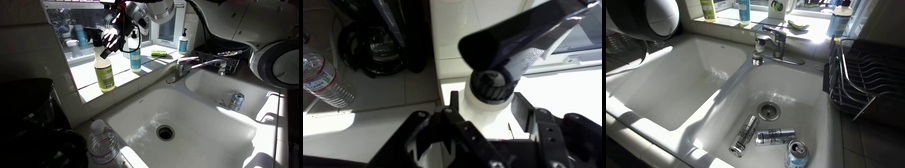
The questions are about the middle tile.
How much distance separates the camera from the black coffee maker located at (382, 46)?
About 38 centimeters

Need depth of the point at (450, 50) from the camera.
About 28 centimeters

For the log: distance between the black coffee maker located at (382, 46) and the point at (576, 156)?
About 39 centimeters

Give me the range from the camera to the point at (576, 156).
About 11 centimeters

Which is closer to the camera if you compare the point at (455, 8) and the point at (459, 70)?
The point at (455, 8)

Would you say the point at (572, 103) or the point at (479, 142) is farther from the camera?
The point at (572, 103)

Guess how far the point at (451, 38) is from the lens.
About 25 centimeters

